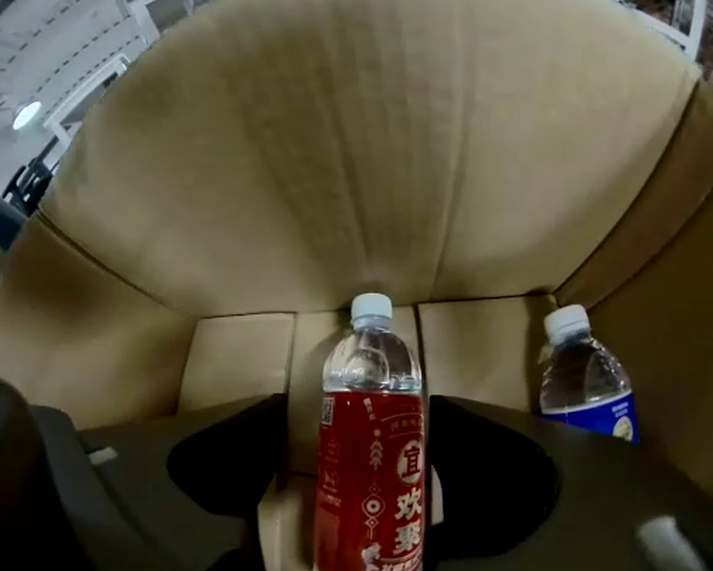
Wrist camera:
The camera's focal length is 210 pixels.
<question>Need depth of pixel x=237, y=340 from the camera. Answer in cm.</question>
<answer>19.4 centimetres</answer>
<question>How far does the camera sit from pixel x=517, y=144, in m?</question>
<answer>0.064 metres</answer>
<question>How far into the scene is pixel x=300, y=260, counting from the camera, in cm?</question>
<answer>13.1 centimetres</answer>
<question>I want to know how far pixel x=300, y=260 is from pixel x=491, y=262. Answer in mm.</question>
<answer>124 millimetres</answer>
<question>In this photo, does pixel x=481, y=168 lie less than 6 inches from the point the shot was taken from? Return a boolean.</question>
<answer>True</answer>
